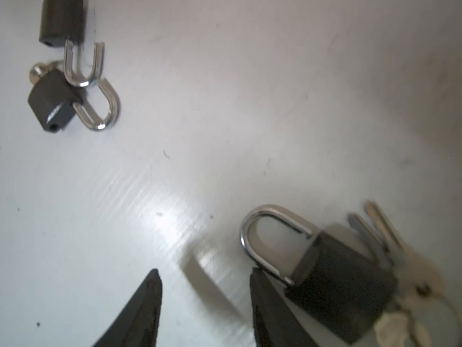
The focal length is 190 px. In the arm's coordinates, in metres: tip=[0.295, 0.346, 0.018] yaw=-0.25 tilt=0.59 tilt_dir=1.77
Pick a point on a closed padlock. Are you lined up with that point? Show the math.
Closed padlock: pixel (335, 279)
Going straight down, the gripper lands at: (210, 268)
Offset right in the image ≈ 0.057 m
Offset up in the image ≈ 0.006 m (as if seen from straight overhead; perspective puts the point's pixel below the landing spot)
Image right, in the arm's axes = (cos(yaw), sin(yaw)) = (cos(-0.25), sin(-0.25)) = (0.969, -0.247)
Image up, in the arm's axes = (-sin(yaw), cos(yaw)) = (0.247, 0.969)
Move = offset right * image right + offset up * image up = 0.057 * (0.969, -0.247) + 0.006 * (0.247, 0.969) = (0.057, -0.008) m
New position = tip + move = (0.295, 0.346) + (0.057, -0.008) = (0.352, 0.338) m
Distance to move = sqrt(0.057^2 + (-0.008)^2) = 0.058 m
Lined up (within 0.02 m)? 0.058 >= 0.02, so no
